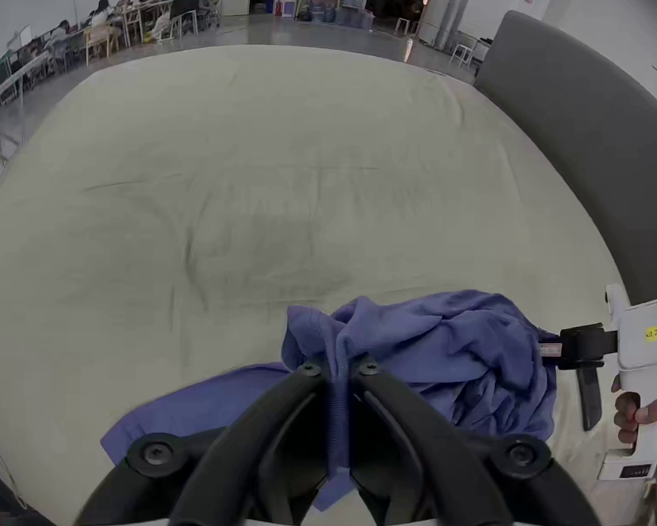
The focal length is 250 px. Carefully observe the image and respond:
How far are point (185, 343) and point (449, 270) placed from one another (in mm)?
342

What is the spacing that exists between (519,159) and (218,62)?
3.357ft

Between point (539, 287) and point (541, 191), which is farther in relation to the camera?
point (541, 191)

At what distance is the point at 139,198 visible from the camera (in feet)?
0.993

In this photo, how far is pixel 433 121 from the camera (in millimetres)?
553

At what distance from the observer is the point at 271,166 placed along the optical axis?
14.51 inches

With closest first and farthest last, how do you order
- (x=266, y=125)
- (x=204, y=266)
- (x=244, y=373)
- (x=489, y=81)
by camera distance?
(x=244, y=373), (x=204, y=266), (x=266, y=125), (x=489, y=81)

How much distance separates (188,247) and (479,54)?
7100mm

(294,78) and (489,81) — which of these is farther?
(489,81)

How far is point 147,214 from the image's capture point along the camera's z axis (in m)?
0.292

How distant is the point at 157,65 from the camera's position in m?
0.588

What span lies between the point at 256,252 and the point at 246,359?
0.411ft

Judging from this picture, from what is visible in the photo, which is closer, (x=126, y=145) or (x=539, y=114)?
(x=126, y=145)

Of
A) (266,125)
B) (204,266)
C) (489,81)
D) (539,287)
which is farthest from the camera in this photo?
(489,81)

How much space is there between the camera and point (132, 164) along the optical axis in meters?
0.333

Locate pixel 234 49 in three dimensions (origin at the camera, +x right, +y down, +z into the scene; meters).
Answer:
(-0.384, -0.830, 0.696)

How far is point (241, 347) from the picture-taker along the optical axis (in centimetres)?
23.8

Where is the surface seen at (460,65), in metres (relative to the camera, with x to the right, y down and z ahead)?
(2.818, -4.155, 3.665)

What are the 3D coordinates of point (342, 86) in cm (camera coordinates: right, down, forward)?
(3.6, -48.8, 57.6)

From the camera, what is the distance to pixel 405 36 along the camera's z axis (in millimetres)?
4229

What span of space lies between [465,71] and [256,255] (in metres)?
5.601

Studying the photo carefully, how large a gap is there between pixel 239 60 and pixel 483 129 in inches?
33.11

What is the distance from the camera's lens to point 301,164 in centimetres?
38.0
